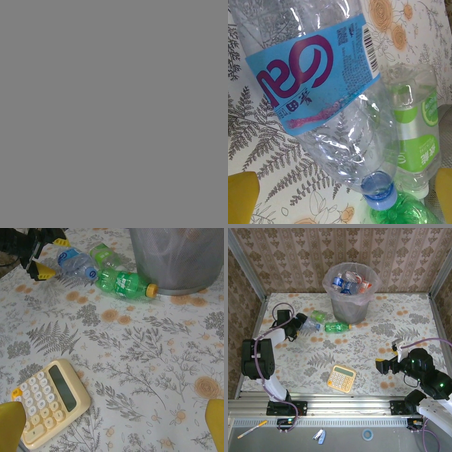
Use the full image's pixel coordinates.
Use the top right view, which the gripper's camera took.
Question: Is the gripper more to the left than the blue-label bottle at (317, 84) is? Return a boolean.
Answer: False

Question: Estimate how much forward motion is left before the fingertips draw level with the green-label bottle at (415, 135). [inches] No need to be exact.
Answer: 3 in.

Question: Advance the TCP 0.4 in along its approach direction: would it remain short of the blue-label bottle at (317, 84)? Return a boolean.
Answer: True

Question: Is the green-label bottle at (415, 135) on the gripper's line, within 1 in? Return a boolean.
Answer: False

